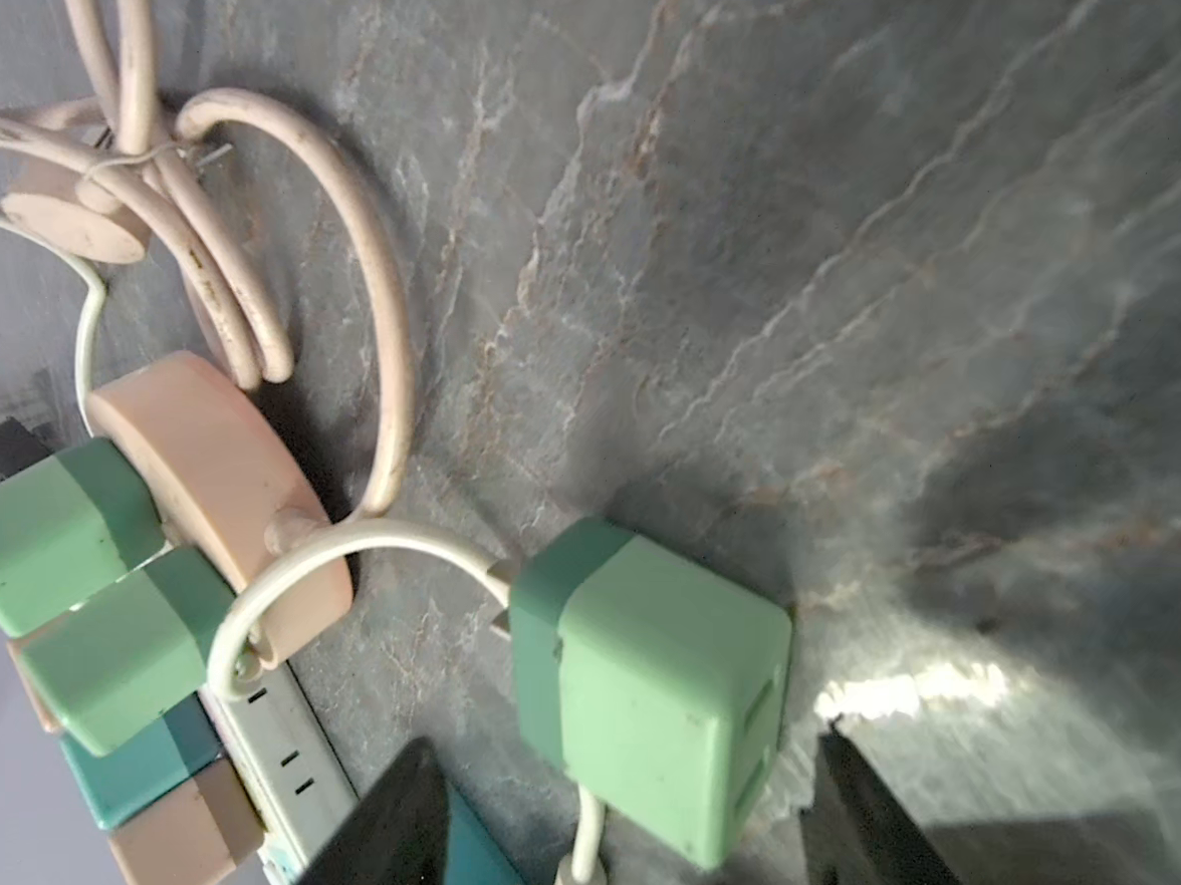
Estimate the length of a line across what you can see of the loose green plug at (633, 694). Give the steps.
Actual size ≈ 4.5 cm
Edge pixels: (583, 789), (702, 566)
Size in the image = sqrt((702 - 583)^2 + (789 - 566)^2) = 253 px
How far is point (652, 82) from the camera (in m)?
0.10
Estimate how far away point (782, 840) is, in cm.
14.1
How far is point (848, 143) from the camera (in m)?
0.09
